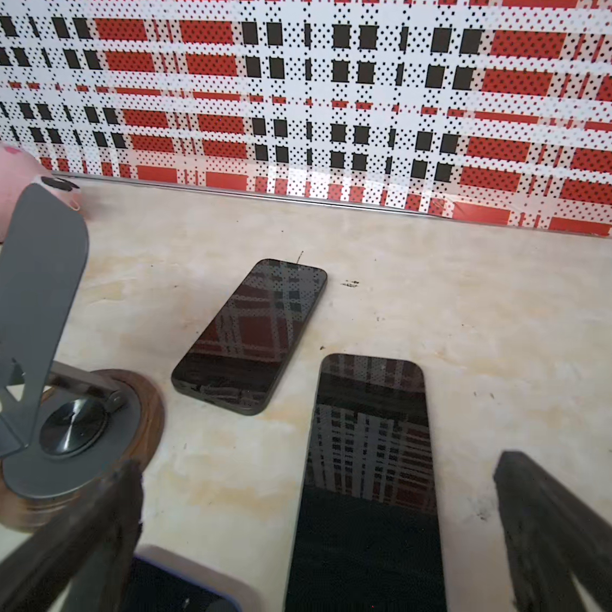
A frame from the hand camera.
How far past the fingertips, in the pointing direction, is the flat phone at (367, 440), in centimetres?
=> Roughly 8.9 cm.
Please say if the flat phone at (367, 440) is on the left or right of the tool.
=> Right.
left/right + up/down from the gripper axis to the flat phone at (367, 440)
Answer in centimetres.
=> Right by 3.0 cm / down by 8.7 cm.
